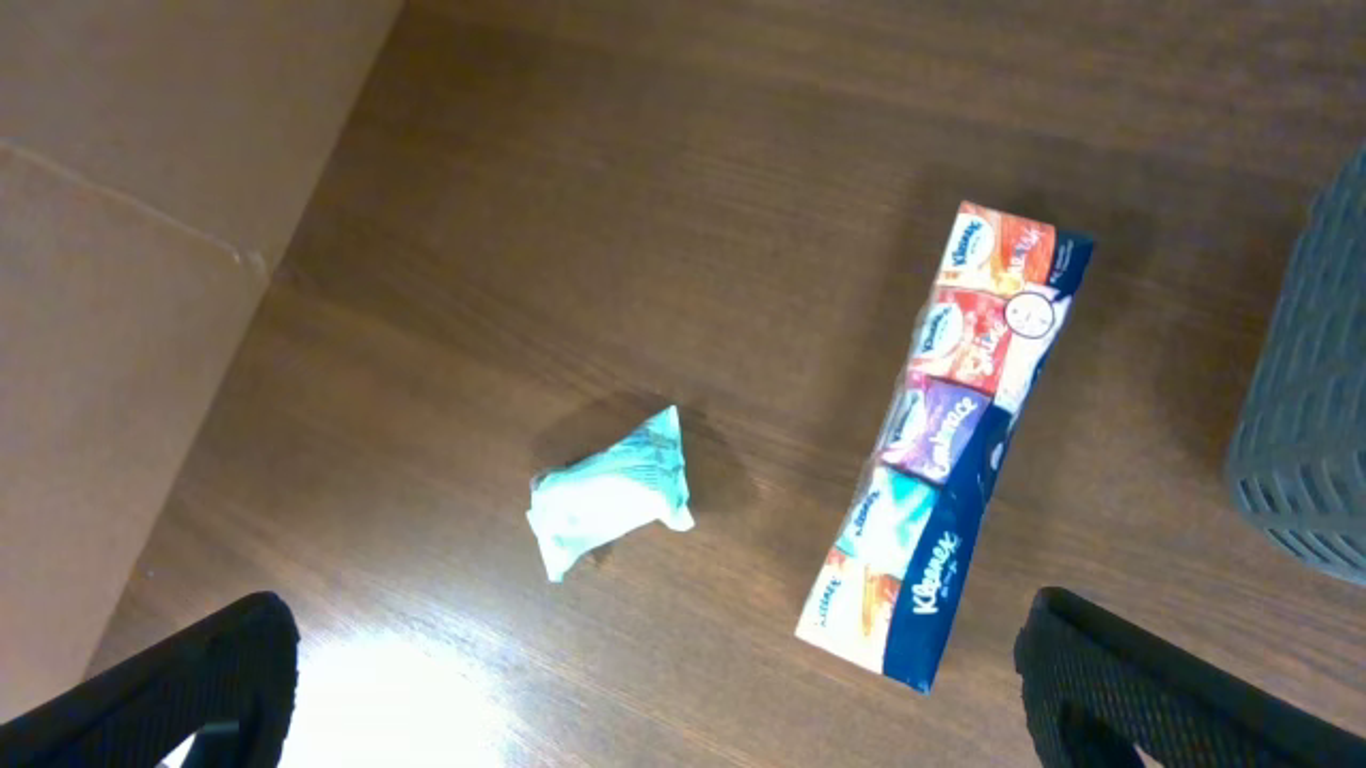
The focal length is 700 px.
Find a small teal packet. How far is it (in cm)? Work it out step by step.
Pixel: (620, 491)
Edge pixels: (533, 527), (683, 466)
Span in pixels = sqrt((683 - 533)^2 + (527 - 466)^2) = 162 px
True span: about 10.7 cm
Depth = focal length * true span / span in pixels = 700 * 10.7 / 162 = 46.2 cm
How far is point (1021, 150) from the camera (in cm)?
45.4
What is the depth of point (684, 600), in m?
0.45
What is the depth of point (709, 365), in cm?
48.0
